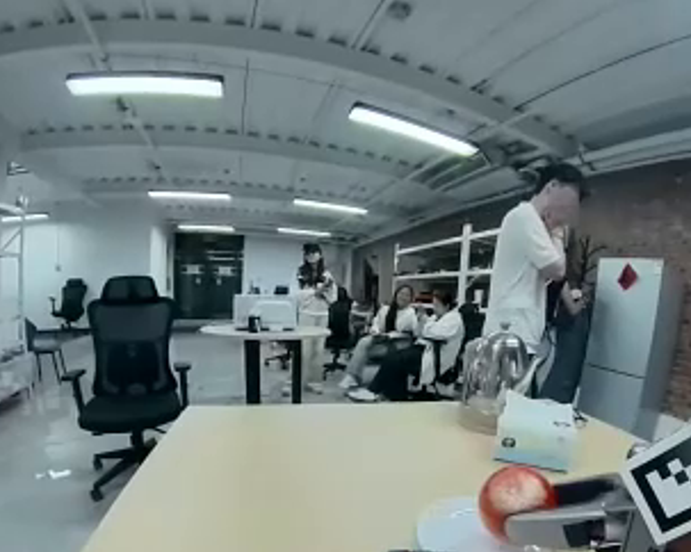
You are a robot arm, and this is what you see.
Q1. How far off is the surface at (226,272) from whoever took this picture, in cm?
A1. 572.6

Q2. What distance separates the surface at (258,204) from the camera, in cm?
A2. 581.0

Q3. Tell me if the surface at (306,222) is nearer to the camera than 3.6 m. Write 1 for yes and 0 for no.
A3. 0

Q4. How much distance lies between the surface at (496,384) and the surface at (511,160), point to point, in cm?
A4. 353.2

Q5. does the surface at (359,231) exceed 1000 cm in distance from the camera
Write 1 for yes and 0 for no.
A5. 0

